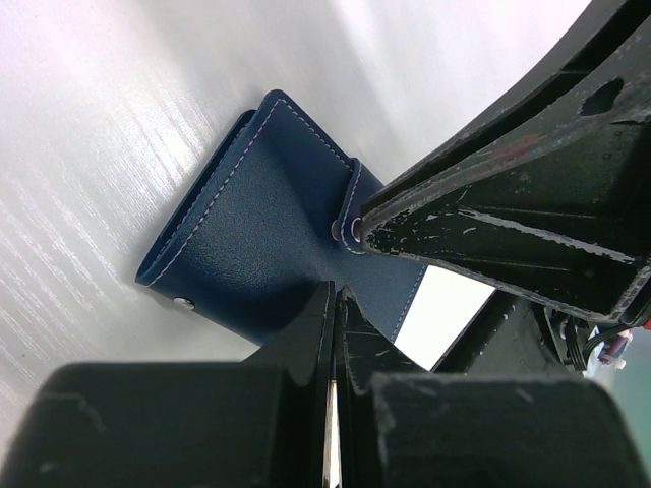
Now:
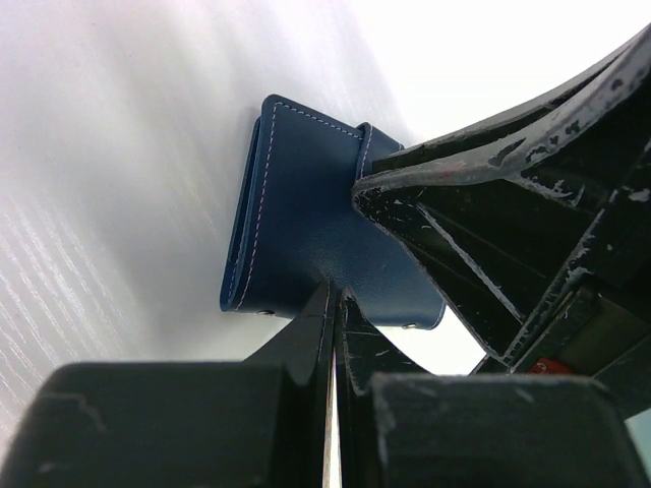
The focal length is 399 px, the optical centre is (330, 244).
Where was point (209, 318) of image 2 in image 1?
hidden
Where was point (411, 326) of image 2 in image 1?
hidden
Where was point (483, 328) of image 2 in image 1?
moved
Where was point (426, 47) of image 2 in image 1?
[346, 19]
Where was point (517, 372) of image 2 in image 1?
on the gripper
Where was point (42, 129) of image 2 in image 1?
out of view
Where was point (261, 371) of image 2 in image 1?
on the gripper
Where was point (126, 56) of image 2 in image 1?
out of view
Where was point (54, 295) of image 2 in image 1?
out of view
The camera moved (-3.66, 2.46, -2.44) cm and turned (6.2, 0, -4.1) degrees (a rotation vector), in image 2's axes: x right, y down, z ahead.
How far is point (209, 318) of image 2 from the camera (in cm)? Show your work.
Same point in image 1: hidden, so can't triangulate
Estimated depth ≈ 14.0 cm
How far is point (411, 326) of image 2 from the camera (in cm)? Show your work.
Same point in image 1: hidden, so can't triangulate
Estimated depth ≈ 18.7 cm
